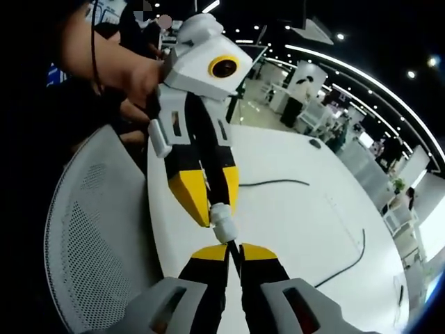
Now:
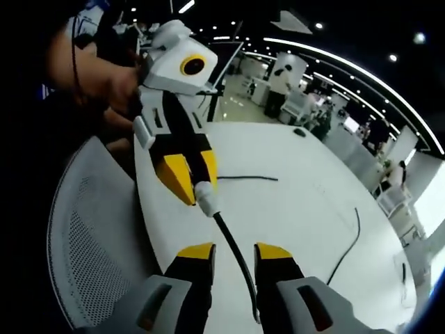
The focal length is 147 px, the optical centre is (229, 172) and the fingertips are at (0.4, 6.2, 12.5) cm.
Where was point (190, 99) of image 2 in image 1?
[216, 105]
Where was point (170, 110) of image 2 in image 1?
[193, 116]
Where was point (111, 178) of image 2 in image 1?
[121, 171]
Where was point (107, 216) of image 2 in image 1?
[113, 208]
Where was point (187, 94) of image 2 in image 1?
[214, 98]
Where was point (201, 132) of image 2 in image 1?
[226, 144]
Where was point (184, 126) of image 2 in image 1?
[207, 136]
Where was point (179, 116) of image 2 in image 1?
[202, 123]
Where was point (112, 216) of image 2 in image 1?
[118, 209]
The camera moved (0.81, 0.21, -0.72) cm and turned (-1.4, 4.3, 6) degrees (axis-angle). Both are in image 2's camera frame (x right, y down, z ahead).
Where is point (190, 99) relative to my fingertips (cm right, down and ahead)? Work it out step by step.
Match in image 1: (216, 105)
Lens distortion: too large to triangulate
Estimated depth ~ 16.3 cm
Right of the camera ~ -4.9 cm
Down from the camera ~ -9.1 cm
Offset = (right, down, depth) - fingertips = (-4.9, -9.1, 16.3) - (0.4, 6.2, 12.5) = (-5.3, -15.3, 3.8) cm
Between the fingers? no
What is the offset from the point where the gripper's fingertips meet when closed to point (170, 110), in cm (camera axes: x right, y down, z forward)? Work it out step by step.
Match in image 1: (193, 116)
Lens distortion: too large to triangulate
Estimated depth ~ 15.2 cm
Right of the camera ~ -6.9 cm
Down from the camera ~ -7.3 cm
Offset = (right, down, depth) - fingertips = (-6.9, -7.3, 15.2) - (0.4, 6.2, 12.5) = (-7.3, -13.5, 2.7) cm
Between the fingers? no
